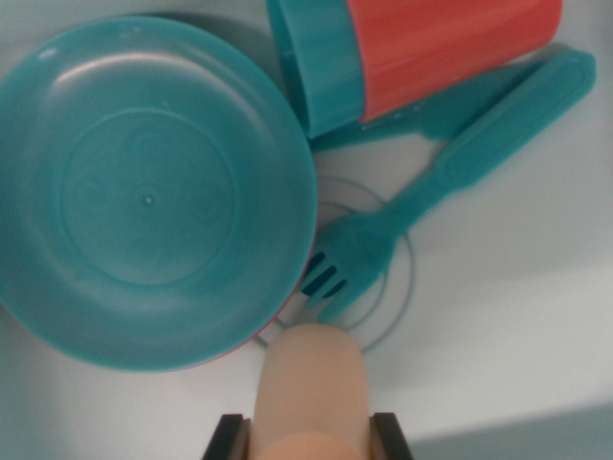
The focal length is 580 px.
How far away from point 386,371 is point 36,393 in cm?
10.6

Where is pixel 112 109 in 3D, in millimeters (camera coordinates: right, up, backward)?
(-56, 36, -166)

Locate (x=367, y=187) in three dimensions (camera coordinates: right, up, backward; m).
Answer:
(0.017, 0.015, -0.178)

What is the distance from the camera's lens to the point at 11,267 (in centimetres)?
16.6

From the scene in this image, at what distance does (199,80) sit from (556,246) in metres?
0.117

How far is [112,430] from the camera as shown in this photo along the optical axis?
18.4 cm

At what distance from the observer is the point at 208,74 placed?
0.162 metres

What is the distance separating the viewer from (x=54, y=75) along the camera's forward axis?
161 mm

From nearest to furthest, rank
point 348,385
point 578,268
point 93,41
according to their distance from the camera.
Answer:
point 348,385 → point 93,41 → point 578,268

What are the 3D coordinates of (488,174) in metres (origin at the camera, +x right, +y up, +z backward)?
(0.054, 0.019, -0.178)

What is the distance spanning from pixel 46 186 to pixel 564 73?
0.150 meters

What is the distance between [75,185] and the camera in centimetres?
16.9

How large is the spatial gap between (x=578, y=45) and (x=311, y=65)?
88 millimetres

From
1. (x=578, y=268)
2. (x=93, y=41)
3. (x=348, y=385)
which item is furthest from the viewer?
(x=578, y=268)

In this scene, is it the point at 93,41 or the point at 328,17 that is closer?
the point at 328,17

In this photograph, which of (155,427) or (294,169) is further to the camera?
(155,427)

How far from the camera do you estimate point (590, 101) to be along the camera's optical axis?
0.175 meters

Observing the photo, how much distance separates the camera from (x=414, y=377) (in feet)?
0.607

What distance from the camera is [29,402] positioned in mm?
175

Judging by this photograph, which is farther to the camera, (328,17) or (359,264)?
(359,264)

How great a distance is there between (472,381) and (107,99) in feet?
0.454

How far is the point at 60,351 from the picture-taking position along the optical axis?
16.7 cm
